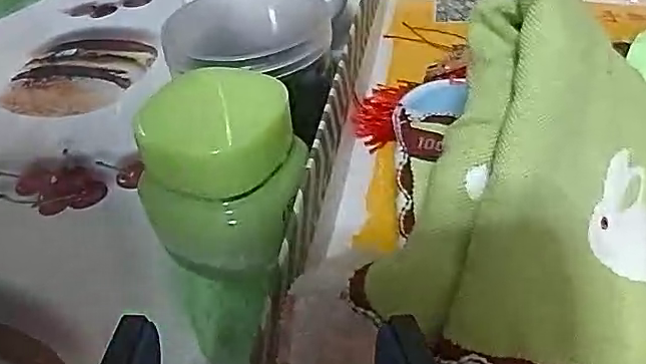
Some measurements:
Which way, left or right, should the green rabbit towel at x=557, y=263 be dragged across the image to reach the green jar?

left

As seen in the frame, should the green rabbit towel at x=557, y=263 be carried up or down to reach the green jar?

up

Would the robot find the green jar too wide for its fingers, which open to 7 cm? Return a boolean.

False

